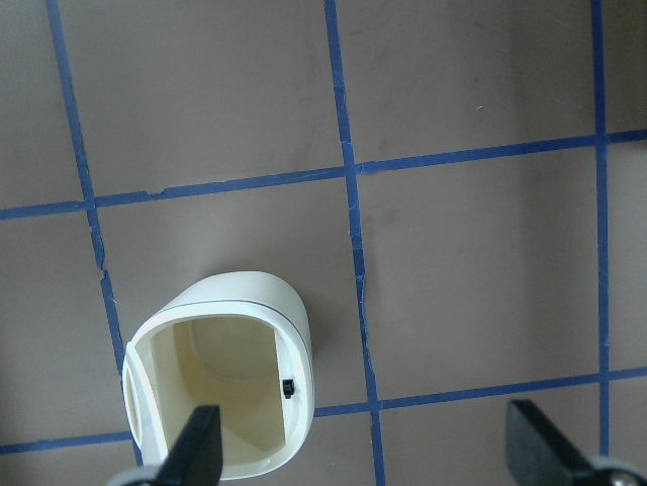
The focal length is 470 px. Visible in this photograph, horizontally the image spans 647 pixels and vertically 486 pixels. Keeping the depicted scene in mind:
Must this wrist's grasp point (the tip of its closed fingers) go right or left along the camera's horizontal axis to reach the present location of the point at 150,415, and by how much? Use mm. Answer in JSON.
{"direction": "left", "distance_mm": 134}

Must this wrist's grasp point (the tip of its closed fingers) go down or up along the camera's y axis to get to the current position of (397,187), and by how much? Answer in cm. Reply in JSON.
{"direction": "up", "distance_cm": 10.9}

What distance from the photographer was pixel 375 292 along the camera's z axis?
45.6cm

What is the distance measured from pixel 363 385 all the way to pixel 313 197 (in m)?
0.195

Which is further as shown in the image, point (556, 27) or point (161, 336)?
point (556, 27)

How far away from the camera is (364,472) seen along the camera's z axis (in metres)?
0.489

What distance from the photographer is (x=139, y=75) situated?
0.413 metres

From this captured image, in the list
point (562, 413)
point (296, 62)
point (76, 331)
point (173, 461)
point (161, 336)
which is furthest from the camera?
point (562, 413)

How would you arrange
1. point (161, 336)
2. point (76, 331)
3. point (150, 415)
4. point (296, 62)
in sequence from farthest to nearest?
point (76, 331) → point (296, 62) → point (161, 336) → point (150, 415)

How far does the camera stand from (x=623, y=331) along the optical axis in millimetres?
470

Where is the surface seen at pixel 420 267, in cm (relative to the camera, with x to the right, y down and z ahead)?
(8.8, 2.7, 45.3)

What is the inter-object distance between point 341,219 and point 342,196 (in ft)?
0.069

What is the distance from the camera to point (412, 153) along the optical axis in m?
0.433

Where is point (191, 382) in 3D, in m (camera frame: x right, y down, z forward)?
(-0.125, 0.128, 0.422)

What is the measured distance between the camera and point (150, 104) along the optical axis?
41.8cm

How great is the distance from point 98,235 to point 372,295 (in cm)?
26.5

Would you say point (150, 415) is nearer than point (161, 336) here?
Yes

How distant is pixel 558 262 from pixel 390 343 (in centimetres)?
18.2

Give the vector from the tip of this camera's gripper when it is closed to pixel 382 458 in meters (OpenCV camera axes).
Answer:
(0.045, 0.167, 0.327)

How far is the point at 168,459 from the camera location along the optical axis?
0.374ft

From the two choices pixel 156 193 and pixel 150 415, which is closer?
pixel 150 415

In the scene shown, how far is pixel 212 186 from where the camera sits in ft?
1.421

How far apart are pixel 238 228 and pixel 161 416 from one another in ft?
0.592

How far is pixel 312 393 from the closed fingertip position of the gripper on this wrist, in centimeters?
18.5

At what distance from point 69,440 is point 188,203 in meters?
0.276

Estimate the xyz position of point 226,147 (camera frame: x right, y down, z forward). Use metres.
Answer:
(-0.094, -0.085, 0.427)

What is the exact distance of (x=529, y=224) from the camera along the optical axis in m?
0.448
